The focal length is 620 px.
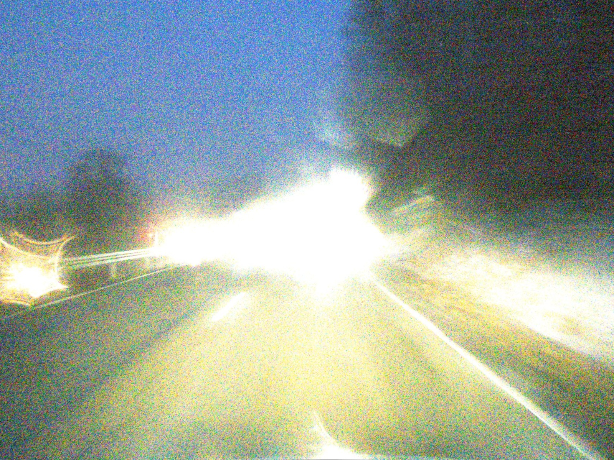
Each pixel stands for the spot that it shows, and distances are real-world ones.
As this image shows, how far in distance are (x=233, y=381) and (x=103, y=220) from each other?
2384 inches

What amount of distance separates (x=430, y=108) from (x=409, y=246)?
7336 millimetres

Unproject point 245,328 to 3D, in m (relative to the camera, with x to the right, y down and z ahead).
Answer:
(-0.93, 1.41, 9.35)

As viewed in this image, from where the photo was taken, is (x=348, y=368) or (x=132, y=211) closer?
(x=348, y=368)

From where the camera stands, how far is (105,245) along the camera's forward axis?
66310 millimetres

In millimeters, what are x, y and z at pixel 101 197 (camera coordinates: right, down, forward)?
(-21976, -3270, 67115)

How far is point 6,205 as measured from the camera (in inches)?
1506

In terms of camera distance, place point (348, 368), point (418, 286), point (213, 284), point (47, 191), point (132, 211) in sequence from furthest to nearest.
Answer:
point (132, 211) > point (47, 191) > point (213, 284) > point (418, 286) > point (348, 368)

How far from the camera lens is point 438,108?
34452 millimetres

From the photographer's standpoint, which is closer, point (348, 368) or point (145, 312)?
point (348, 368)

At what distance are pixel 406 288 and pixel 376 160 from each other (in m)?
37.9

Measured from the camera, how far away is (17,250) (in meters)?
40.9

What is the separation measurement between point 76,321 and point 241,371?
14.8 ft

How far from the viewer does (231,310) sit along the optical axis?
1170cm

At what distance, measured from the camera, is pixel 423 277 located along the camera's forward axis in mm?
17859

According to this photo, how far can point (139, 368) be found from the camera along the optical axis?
6.79m

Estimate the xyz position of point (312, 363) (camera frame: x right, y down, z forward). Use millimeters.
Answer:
(64, 1471, 7169)

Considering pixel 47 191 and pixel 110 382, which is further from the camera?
pixel 47 191

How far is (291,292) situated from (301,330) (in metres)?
5.51

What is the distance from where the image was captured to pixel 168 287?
51.6ft

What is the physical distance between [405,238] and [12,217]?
24.3 m

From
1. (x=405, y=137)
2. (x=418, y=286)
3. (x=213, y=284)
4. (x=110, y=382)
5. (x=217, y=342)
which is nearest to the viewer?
(x=110, y=382)

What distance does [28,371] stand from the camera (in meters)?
6.71
